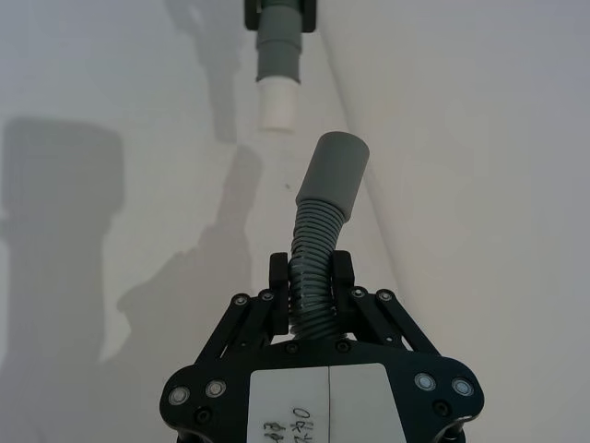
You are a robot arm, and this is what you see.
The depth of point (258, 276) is 9.9 in.
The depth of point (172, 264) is 8.3 in.
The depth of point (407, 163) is 17.3 in.
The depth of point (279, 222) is 10.9 in.
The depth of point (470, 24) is 14.8 in.
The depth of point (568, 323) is 13.5 in.
